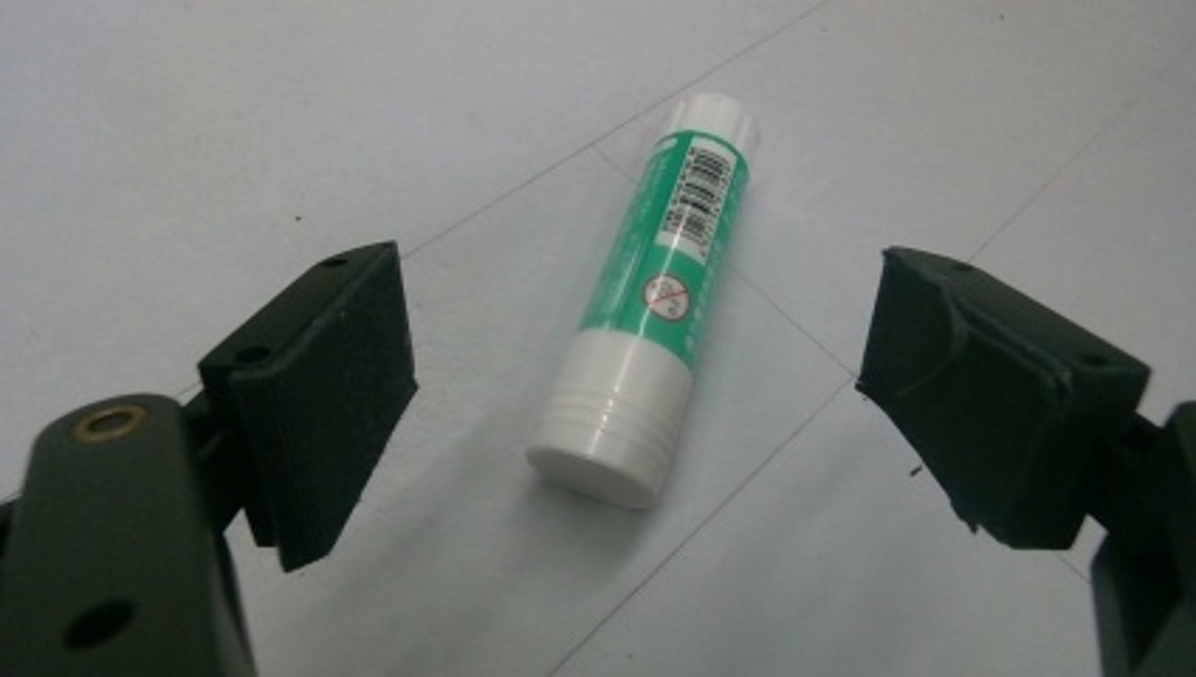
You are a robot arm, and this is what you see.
* **the glue stick width:** 2.2 centimeters.
* **depth to the glue stick:** 10.7 centimeters.
